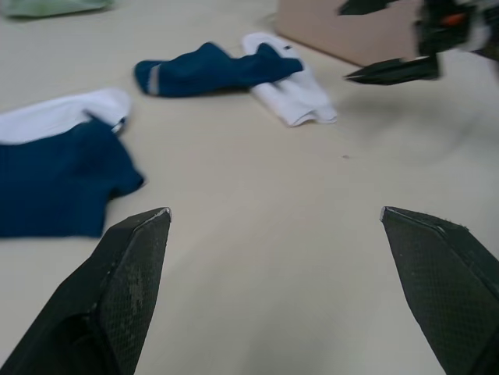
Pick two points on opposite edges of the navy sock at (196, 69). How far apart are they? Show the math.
Physical span ≈ 17.0 cm
Endpoints: (136, 78), (281, 57)
Apparent span = √((281 − 136)² + (78 − 57)²) = 147 px
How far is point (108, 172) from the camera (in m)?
0.21
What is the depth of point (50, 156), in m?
0.21
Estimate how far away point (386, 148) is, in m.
0.31
